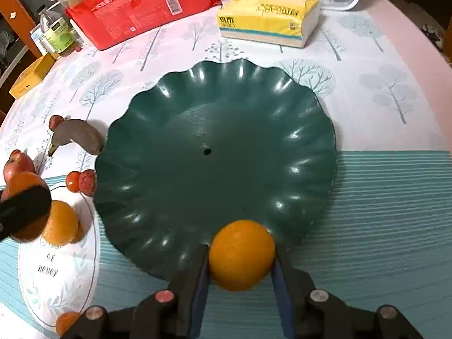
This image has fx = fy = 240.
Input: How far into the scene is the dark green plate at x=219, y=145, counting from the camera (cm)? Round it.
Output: 23
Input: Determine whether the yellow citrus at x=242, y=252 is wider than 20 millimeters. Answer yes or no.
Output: Yes
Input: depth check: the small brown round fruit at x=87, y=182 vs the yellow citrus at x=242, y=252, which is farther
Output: small brown round fruit
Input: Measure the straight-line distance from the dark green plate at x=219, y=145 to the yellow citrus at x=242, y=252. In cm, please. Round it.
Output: 15
